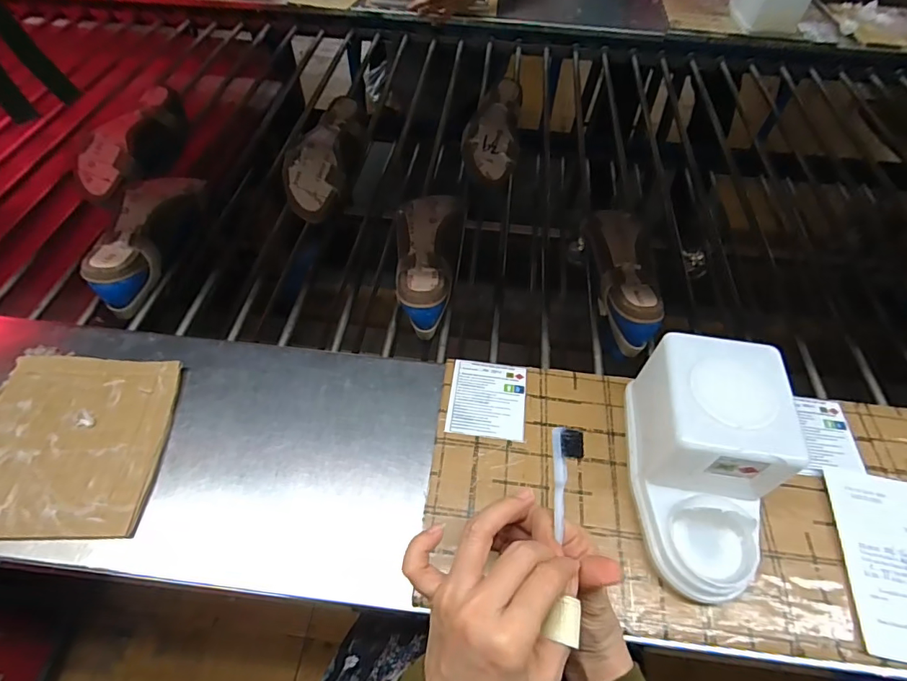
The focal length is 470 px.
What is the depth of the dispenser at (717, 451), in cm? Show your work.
Edges: (703, 335), (718, 604)
Real size parallel to the image plane ~ 22.1 cm
Apparent size = sqrt((718 - 703)**2 + (604 - 335)**2) = 269 px
Distance from the camera = focal length * real size / apparent size = 470 * 22.1 / 269 = 38.6 cm
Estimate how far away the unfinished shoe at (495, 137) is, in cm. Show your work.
Edges: (503, 78), (498, 184)
Real size parallel to the image plane ~ 18.2 cm
Apparent size = sqrt((503 - 498)**2 + (184 - 78)**2) = 106 px
Distance from the camera = focal length * real size / apparent size = 470 * 18.2 / 106 = 80.7 cm
